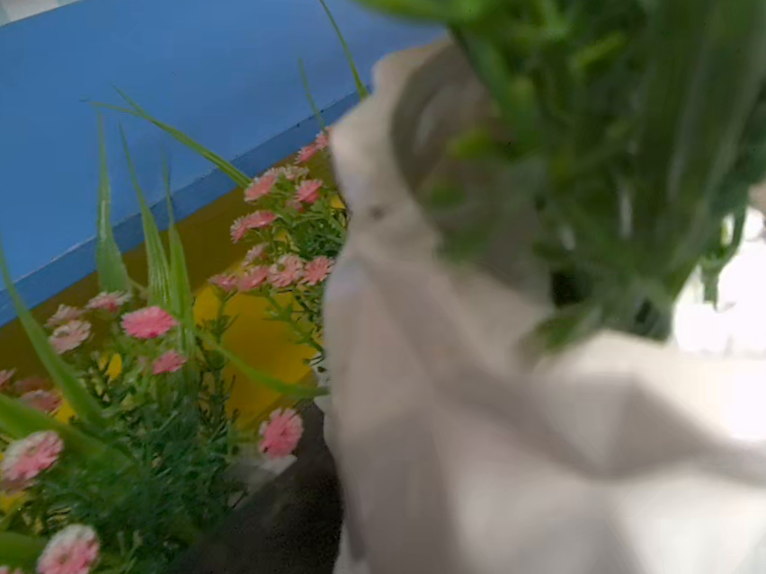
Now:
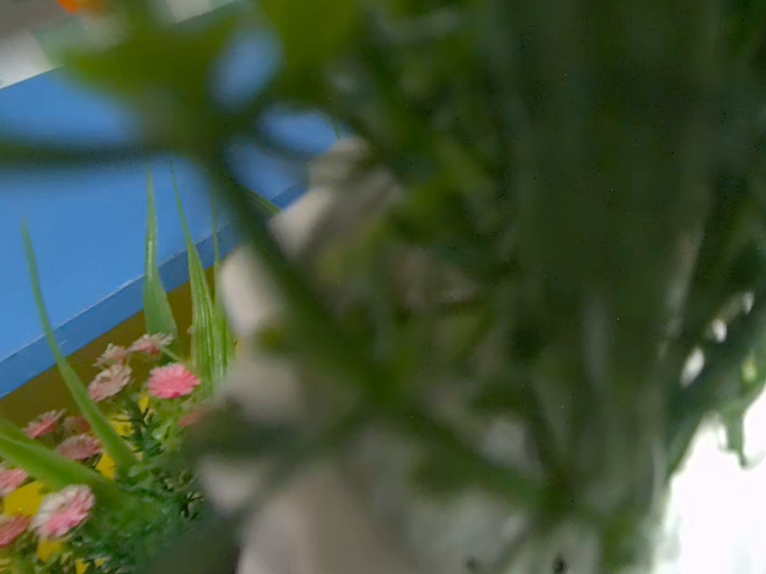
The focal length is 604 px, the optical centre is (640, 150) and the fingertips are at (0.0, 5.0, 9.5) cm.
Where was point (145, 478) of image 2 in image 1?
[118, 420]
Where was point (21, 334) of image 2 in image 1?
out of view
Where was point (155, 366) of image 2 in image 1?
[123, 314]
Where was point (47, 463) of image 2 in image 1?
[10, 411]
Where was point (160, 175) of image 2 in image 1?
[112, 138]
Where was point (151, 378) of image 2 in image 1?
[122, 322]
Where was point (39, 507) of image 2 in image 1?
[4, 453]
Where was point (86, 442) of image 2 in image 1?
[43, 397]
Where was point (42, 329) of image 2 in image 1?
[2, 281]
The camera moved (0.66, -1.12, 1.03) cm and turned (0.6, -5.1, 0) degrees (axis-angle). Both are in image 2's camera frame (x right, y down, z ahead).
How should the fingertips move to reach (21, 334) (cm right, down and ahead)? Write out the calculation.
Match in image 1: out of view, so can't triangulate
Depth by eye ≈ 19.8 cm
Right of the camera ≈ -20.4 cm
Down from the camera ≈ 5.7 cm
From the fingertips = (right, down, depth) - fingertips = (-20.4, 5.7, 19.8) - (0.0, 5.0, 9.5) = (-20.4, 0.7, 10.3) cm
Would the fingertips close on that exact spot? no
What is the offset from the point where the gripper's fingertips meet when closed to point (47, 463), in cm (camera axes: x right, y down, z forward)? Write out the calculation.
Match in image 1: (10, 411)
Lens distortion: small
Corrected for the turn = (10, 411) rotated by (-0.6, 5.1, 0) degrees = (111, 397)
Disparity in y = 397 - 463 = -66 px
Pixels from centre = 397 - 150 = 247 px
Depth = (focal length * move down - pixels from centre * move ahead) / disparity = (604 * (-1.12) - 247 * 1.03) / (-66) = (-676.48 - 254.41) / (-66) = -930.89 / (-66) = 14.1 cm
Right of the camera ≈ -13.9 cm
Down from the camera ≈ 6.9 cm
From the fingertips = (right, down, depth) - fingertips = (-13.9, 6.9, 14.1) - (0.0, 5.0, 9.5) = (-13.9, 1.9, 4.6) cm
Would the fingertips close on that exact spot? no
